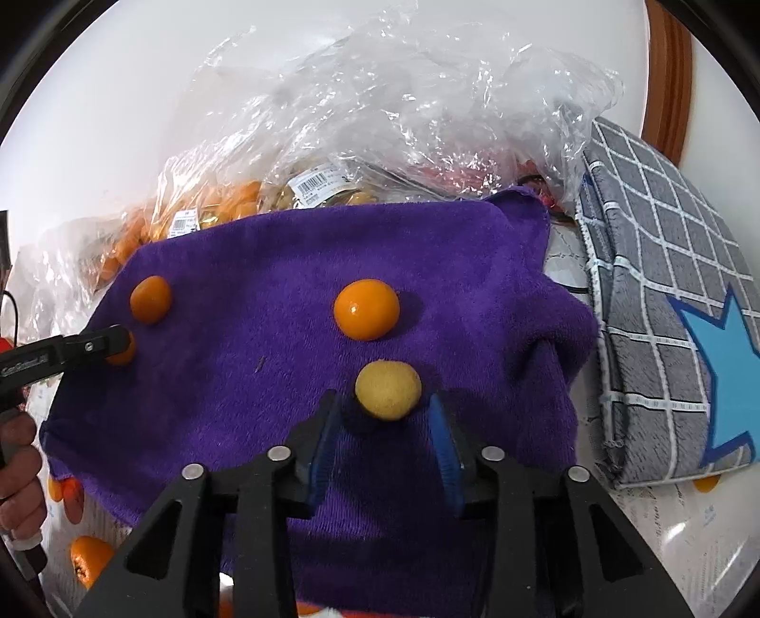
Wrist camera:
**How much jaw opening does the small round tan-yellow fruit at pixel (389, 387) require?**
about 0.026 meters

**Hey, how wide's the small orange fruit at pixel (365, 310)?**
about 0.033 meters

**Camera distance of the towel at pixel (489, 331)?**
about 0.134 meters

**Which is the closer of the two, the small round tan-yellow fruit at pixel (389, 387) or the small orange fruit at pixel (365, 310)?**
the small round tan-yellow fruit

